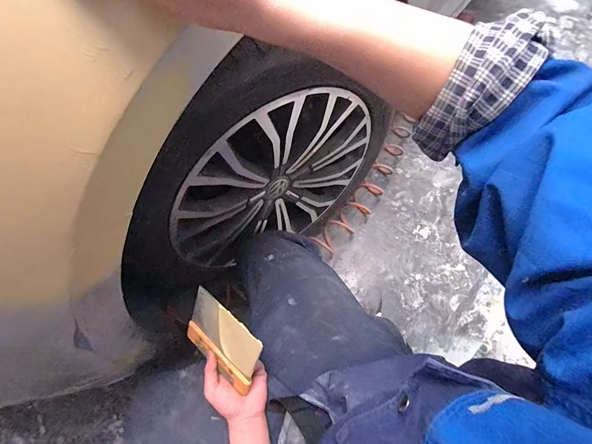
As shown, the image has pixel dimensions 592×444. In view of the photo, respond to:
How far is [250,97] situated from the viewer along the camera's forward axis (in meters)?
0.44

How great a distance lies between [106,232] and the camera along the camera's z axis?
320 millimetres

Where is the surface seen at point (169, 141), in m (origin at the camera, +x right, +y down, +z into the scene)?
(-0.170, -0.108, 0.417)

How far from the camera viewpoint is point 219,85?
40.9 cm

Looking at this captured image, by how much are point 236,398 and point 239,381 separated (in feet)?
0.09

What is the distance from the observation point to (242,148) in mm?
497

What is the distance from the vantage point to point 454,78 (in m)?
0.22

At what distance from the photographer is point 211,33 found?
27.6 cm

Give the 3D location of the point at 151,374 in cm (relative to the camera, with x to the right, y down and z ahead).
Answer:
(-30.4, 32.3, 65.3)

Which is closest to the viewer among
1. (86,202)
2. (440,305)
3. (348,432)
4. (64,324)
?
(348,432)

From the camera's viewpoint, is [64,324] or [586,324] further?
[64,324]

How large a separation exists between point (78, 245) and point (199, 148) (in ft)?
0.69

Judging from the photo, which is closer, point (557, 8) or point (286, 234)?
point (286, 234)

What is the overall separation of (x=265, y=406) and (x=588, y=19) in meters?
2.22

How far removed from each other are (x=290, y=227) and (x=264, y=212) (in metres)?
0.12

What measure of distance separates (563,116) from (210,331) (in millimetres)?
517

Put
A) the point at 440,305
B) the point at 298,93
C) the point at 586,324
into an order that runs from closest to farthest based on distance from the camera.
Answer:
the point at 586,324, the point at 298,93, the point at 440,305

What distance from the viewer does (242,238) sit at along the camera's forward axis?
2.364 feet

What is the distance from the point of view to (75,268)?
315 mm

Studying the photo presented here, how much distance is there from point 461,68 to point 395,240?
2.610 feet

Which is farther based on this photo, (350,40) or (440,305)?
(440,305)

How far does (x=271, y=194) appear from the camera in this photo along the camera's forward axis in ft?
2.27

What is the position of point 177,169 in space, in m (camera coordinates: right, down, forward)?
(-0.175, -0.077, 0.454)
